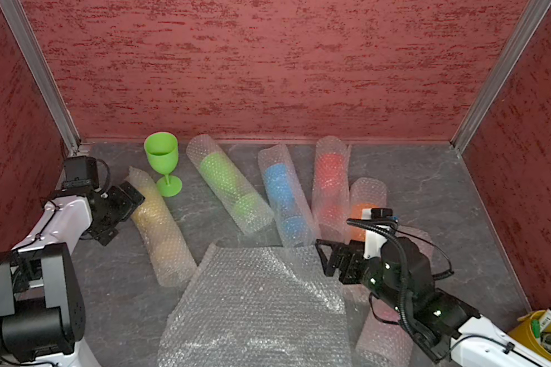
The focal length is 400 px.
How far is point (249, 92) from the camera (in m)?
1.114
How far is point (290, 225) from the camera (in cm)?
95.7
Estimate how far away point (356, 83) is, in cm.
109.2
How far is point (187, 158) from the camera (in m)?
1.139
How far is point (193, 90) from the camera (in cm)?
111.0
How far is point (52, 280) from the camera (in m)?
0.488
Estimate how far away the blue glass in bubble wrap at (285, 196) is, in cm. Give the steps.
Real size ≈ 10.4 cm
Edge pixels: (266, 203), (304, 189)
Size in pixels = √((304 - 266)² + (203 - 189)²) = 40 px
Depth = focal length · real size / size in pixels = 400 · 10.4 / 40 = 104.0 cm
